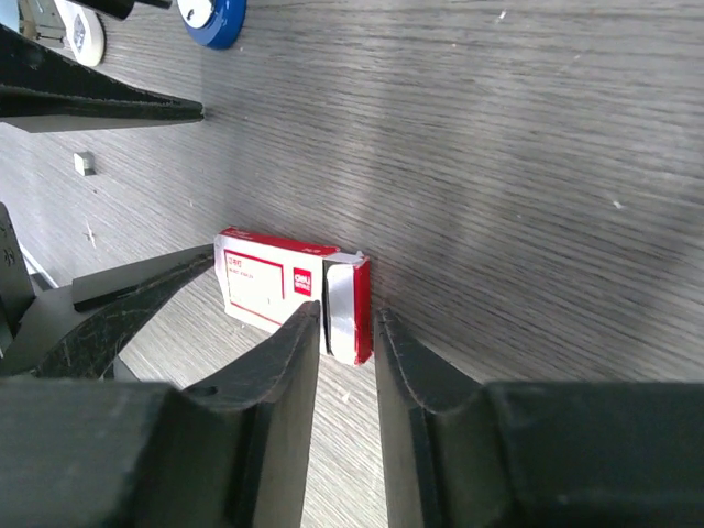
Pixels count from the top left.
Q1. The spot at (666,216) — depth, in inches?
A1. Maybe 3.6 inches.

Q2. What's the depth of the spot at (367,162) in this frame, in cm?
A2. It's roughly 14.2 centimetres from the lens.

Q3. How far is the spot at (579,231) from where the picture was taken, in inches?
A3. The depth is 4.1 inches.

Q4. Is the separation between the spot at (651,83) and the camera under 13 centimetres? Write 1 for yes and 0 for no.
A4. 1

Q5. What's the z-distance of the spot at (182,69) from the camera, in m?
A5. Estimated at 0.201 metres.

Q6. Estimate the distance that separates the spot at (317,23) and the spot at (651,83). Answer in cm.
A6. Roughly 10.1 centimetres in a straight line.

